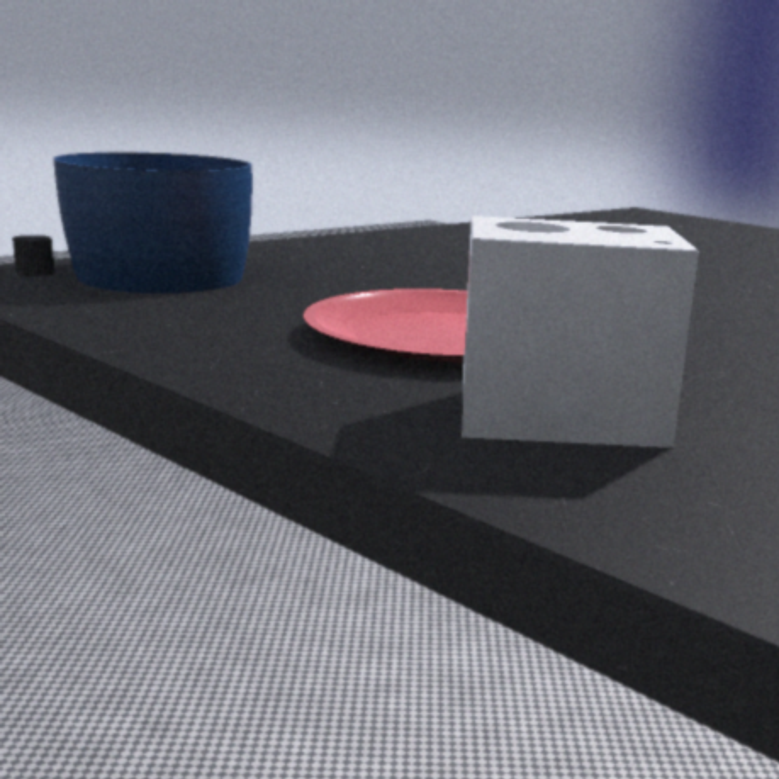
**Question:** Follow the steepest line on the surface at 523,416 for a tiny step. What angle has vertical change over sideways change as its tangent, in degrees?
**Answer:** 90 deg

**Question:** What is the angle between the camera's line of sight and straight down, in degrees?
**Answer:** 73 deg

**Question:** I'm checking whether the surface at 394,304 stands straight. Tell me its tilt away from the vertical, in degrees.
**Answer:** 70 deg

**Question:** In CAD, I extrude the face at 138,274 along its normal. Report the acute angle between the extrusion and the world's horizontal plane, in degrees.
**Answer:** 12 deg

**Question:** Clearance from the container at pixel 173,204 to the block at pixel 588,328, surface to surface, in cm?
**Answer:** 21 cm

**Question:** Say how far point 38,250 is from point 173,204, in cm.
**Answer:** 10 cm

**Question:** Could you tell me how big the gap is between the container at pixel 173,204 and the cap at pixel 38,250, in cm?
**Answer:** 1 cm

